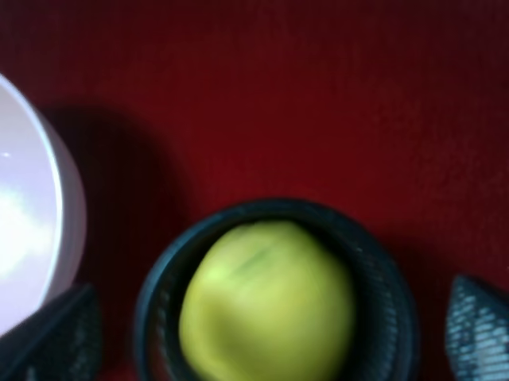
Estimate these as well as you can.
**Question:** Fingertips: closer than 4.5 centimeters to the lemon at x=267, y=310?
**Answer:** Yes.

